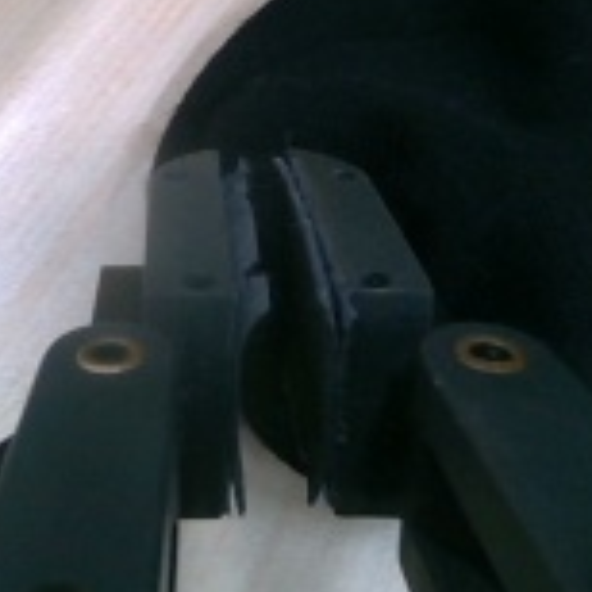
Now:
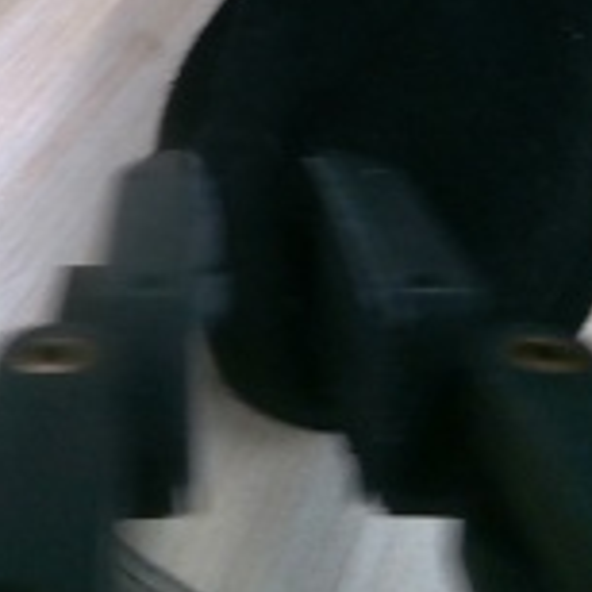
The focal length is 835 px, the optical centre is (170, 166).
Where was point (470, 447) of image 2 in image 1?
on the gripper
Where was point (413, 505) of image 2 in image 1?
on the gripper
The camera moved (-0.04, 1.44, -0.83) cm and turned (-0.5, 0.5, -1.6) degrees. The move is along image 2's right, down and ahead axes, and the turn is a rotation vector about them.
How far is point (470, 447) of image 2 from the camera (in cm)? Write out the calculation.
In image 1: it moves with the camera, so can't triangulate
Depth by eye ≈ 6.9 cm
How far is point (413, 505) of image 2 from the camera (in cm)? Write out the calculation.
In image 1: it moves with the camera, so can't triangulate
Depth by eye ≈ 7.5 cm
